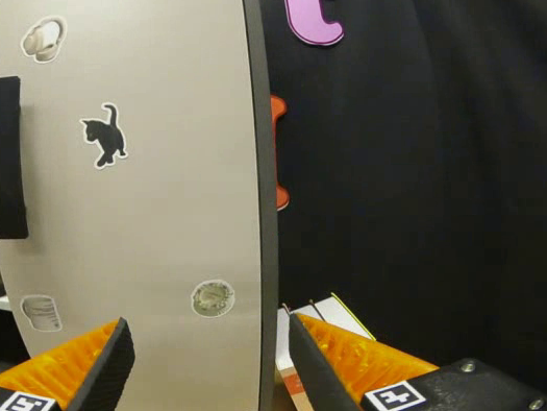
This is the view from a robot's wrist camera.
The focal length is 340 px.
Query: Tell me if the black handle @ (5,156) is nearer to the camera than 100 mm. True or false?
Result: false
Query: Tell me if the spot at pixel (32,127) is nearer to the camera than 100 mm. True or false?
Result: false
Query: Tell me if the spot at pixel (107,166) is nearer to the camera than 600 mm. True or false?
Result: true
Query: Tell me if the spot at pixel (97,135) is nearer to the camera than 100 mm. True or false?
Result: false
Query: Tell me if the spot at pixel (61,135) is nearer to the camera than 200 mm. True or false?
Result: false
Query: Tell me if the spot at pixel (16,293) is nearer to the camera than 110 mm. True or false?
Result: false
